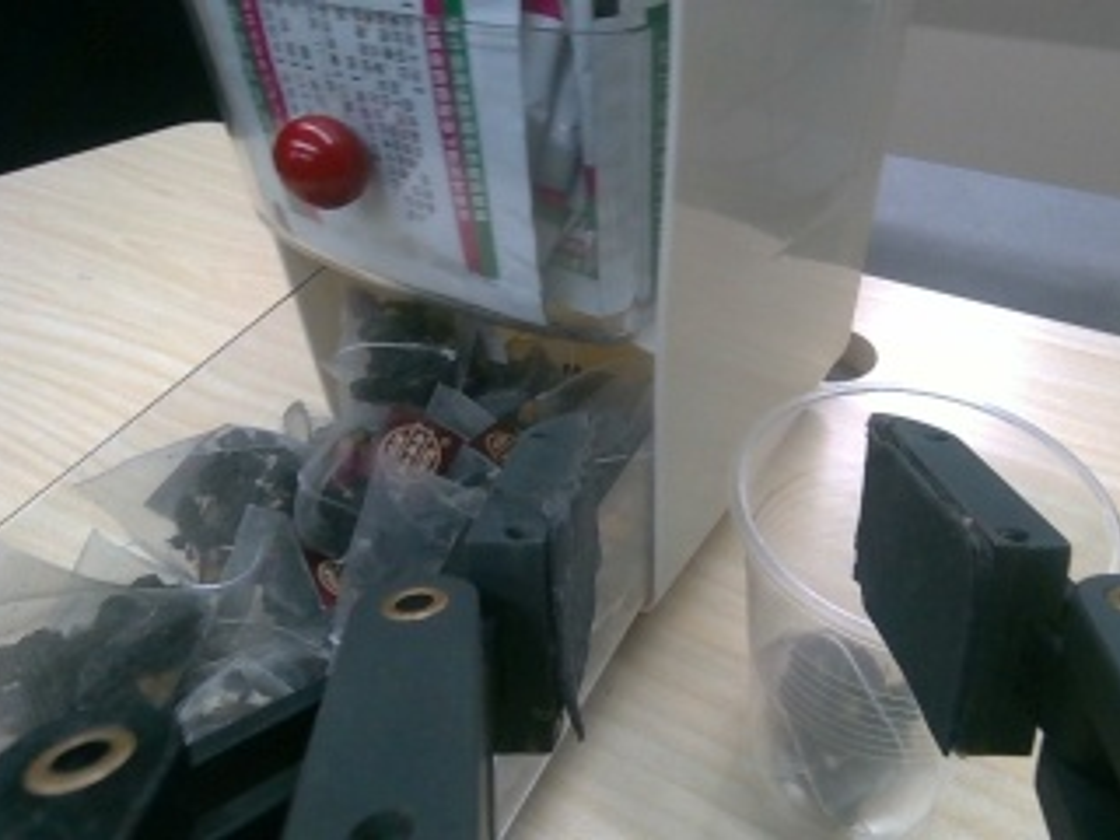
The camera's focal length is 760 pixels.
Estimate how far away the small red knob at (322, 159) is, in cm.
14.7
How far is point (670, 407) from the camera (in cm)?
16.9
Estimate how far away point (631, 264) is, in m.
0.15
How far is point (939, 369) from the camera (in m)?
0.34
